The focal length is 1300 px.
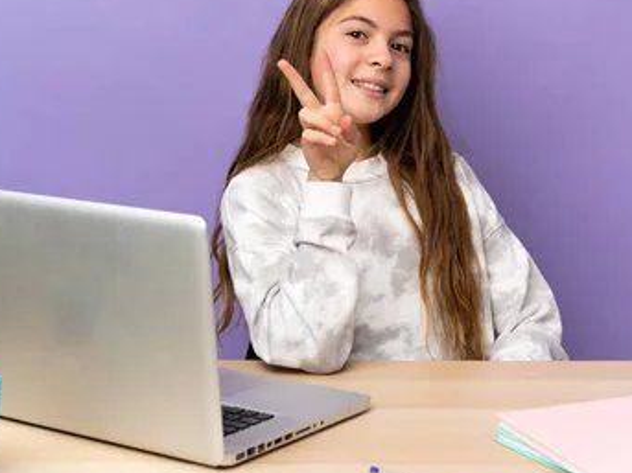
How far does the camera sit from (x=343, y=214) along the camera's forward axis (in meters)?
1.72

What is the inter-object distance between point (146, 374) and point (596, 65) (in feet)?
5.06

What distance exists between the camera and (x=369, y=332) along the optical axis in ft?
6.68

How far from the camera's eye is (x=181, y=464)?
1212 mm

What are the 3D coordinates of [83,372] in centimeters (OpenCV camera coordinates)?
(-22, 13, 128)

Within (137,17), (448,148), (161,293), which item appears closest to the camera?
(161,293)

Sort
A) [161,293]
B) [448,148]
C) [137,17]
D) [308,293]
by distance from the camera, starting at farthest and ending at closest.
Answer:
[137,17], [448,148], [308,293], [161,293]

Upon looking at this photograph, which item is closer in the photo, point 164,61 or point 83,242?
point 83,242

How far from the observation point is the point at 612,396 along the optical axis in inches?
56.7

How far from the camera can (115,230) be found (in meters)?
1.20

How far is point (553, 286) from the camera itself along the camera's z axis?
2.62 meters

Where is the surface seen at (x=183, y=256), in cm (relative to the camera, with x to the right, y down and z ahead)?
(-12, 2, 116)

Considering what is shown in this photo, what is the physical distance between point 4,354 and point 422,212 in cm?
87

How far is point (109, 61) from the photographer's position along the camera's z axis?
2.58 m

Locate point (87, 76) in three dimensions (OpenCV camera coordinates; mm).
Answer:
(-447, -315, 2583)

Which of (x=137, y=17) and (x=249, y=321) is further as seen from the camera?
(x=137, y=17)

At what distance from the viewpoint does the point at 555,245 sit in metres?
2.60

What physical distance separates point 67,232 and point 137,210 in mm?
100

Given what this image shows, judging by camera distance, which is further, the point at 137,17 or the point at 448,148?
the point at 137,17

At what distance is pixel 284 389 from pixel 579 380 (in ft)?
1.15

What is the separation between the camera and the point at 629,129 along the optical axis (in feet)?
8.30

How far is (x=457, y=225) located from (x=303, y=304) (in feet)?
1.55

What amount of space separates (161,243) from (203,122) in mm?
1427
